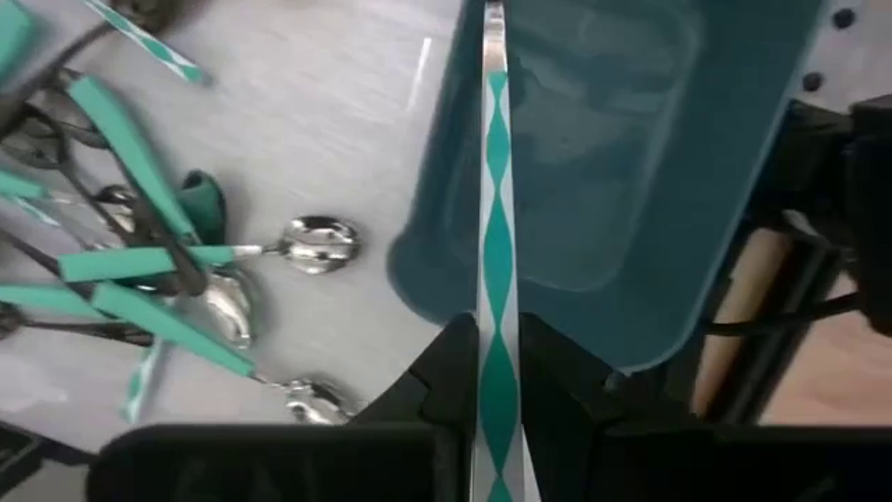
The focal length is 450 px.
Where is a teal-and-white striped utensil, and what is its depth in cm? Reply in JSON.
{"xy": [496, 455], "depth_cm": 8.0}
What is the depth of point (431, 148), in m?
0.261
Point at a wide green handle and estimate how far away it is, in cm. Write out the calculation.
Position in the image: (119, 300)
Endpoints: (95, 289), (253, 363)
Span in the image = √((253 − 95)² + (363 − 289)²) = 174 px
Real span ≈ 11.0 cm
Depth = focal length × real span ÷ span in the image = 450 × 11.0 ÷ 174 = 28.4 cm
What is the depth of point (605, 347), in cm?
22.9
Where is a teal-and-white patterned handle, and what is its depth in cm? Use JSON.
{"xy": [165, 55], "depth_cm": 27.3}
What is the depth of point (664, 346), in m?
0.211
